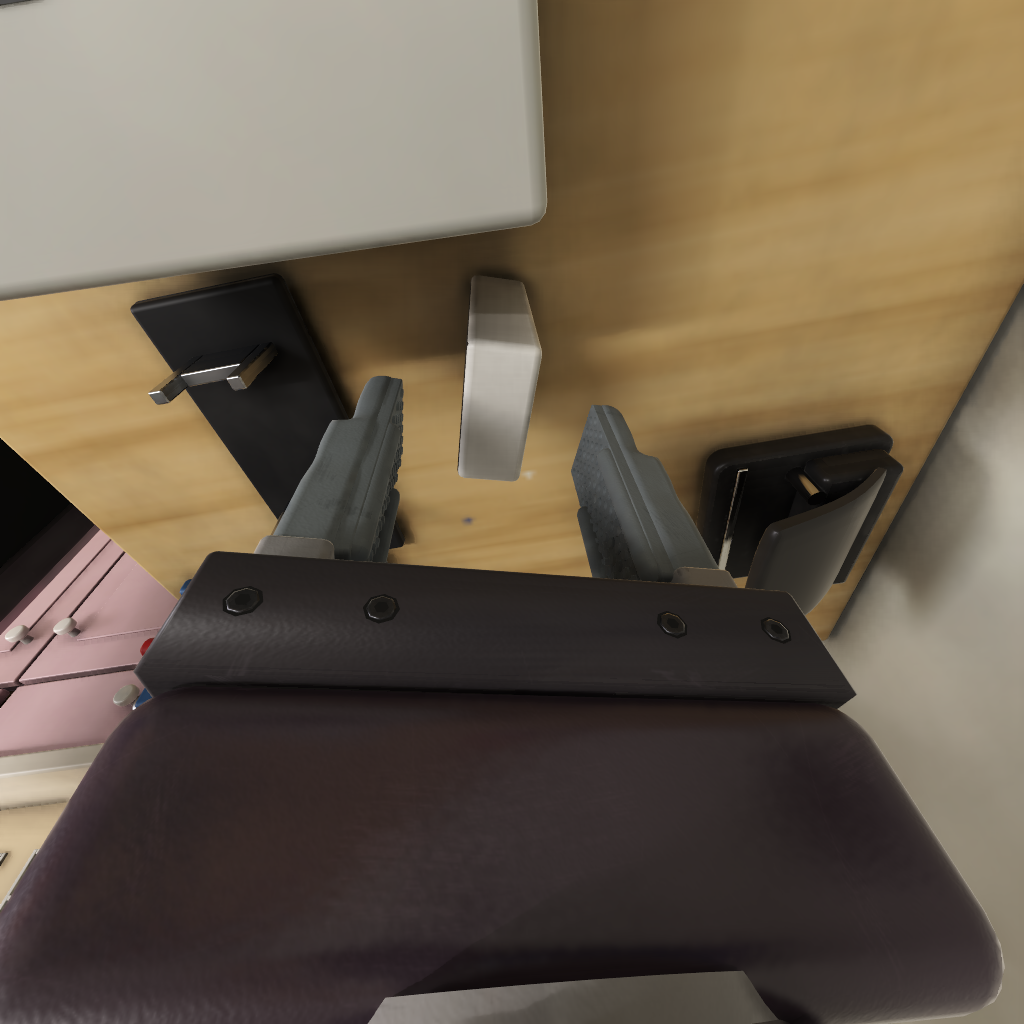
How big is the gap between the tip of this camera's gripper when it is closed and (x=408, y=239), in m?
0.064

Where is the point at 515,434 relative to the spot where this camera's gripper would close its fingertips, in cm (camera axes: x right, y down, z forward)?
(0.7, 0.0, 1.0)

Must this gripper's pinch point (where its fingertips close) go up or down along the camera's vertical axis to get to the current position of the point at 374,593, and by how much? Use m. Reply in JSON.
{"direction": "down", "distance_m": 0.040}

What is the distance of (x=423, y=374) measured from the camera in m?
0.232

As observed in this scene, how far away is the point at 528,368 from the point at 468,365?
0.020m

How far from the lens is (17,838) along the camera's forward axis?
571 mm

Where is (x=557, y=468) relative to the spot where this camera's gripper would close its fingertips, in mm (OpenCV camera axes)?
(35, 1, 126)

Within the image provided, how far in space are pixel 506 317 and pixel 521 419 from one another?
3.8cm

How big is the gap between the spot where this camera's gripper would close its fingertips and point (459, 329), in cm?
9.3

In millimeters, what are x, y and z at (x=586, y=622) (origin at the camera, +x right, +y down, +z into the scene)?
(11, 16, 65)

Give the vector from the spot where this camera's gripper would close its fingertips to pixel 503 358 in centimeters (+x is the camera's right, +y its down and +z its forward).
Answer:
(0.3, -2.1, -0.9)

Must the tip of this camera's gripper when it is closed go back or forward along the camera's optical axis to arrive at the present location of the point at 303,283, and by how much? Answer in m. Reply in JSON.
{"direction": "forward", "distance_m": 0.050}

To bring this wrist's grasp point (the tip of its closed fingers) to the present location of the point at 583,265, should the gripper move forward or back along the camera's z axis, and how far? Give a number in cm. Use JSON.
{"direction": "forward", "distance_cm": 5.1}

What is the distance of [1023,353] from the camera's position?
22.8 cm

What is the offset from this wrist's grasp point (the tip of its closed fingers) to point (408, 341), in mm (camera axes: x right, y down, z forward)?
(-46, -57, 70)

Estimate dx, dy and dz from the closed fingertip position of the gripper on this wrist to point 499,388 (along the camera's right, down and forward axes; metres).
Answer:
(0.002, -0.013, -0.002)

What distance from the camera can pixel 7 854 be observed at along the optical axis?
21.93 inches

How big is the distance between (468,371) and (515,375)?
0.051 ft

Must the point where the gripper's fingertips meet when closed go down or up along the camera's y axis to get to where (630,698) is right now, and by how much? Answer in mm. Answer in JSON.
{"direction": "down", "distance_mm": 54}

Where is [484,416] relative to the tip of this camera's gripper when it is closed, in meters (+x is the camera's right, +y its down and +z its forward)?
(-0.004, -0.005, 0.005)
